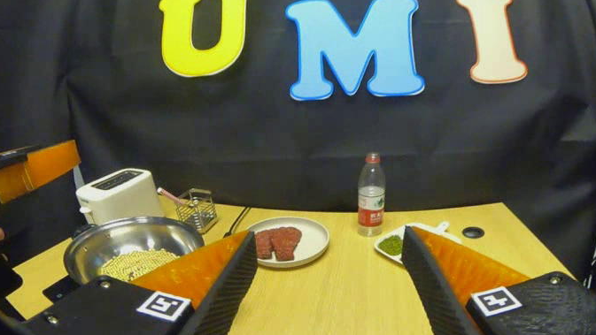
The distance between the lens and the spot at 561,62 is 48 cm.
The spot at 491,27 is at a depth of 52 cm.
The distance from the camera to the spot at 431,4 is 55 cm.
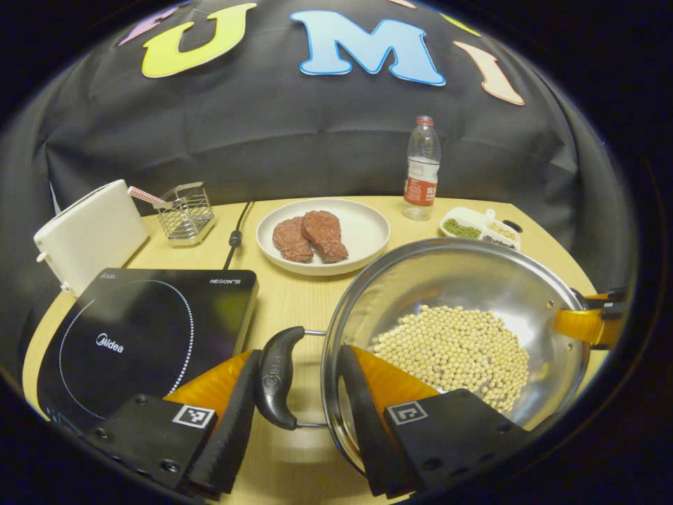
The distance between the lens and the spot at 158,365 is 12 cm.
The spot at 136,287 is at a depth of 18 cm.
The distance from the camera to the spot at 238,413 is 6 cm.
